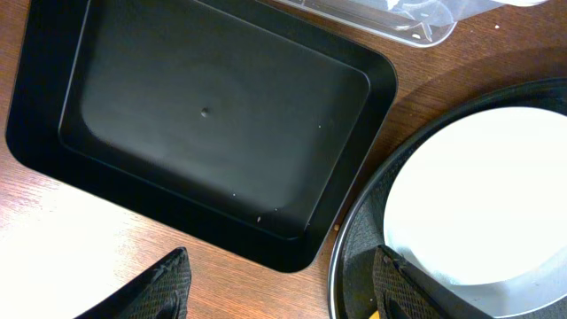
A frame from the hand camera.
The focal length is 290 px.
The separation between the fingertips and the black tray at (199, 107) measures 19.4 centimetres.
